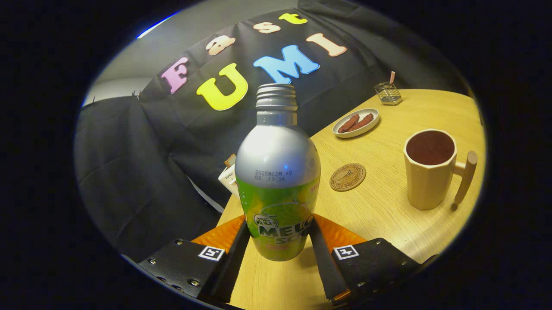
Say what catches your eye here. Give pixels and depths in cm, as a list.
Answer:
- worktop [388,206]: 17.8 cm

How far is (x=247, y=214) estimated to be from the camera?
103mm

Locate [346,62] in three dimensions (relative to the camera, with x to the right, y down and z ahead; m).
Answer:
(0.430, -0.735, 0.622)

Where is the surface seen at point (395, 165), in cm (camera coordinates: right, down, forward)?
(24.8, 1.3, 23.2)

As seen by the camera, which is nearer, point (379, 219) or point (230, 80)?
point (379, 219)

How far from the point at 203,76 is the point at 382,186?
105.6 centimetres

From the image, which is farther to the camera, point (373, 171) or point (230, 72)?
point (230, 72)

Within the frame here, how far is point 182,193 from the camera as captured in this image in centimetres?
68.1

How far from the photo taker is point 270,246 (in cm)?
11.1

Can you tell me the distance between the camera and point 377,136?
1.178 ft

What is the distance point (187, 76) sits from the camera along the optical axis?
629 mm

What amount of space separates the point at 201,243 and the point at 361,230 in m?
0.230

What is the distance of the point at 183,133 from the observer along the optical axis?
735 millimetres

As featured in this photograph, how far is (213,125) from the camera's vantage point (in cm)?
74.3

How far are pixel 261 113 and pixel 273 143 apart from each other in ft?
0.083

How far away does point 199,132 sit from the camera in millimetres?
748

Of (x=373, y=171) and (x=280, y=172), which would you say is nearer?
(x=280, y=172)

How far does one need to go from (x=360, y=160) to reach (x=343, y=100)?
601 mm
